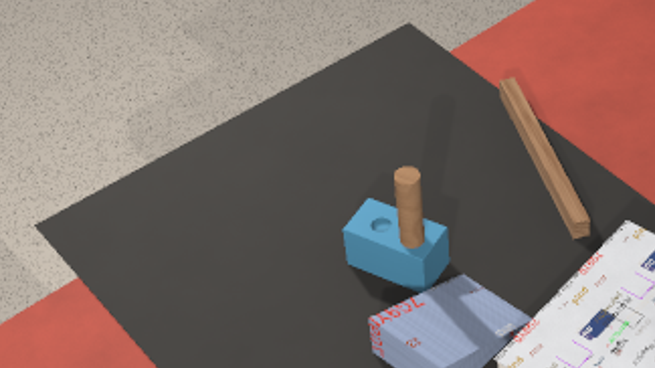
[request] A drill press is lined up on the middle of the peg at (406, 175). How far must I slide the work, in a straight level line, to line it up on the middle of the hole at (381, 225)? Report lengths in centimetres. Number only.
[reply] 3
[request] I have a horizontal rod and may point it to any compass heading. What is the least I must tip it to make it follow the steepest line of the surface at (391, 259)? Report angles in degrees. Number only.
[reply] 89
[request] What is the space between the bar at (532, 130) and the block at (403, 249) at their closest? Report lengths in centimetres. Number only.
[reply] 10
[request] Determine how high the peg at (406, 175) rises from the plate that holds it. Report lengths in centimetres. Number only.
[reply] 7
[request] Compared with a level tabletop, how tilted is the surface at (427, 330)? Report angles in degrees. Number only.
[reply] 22
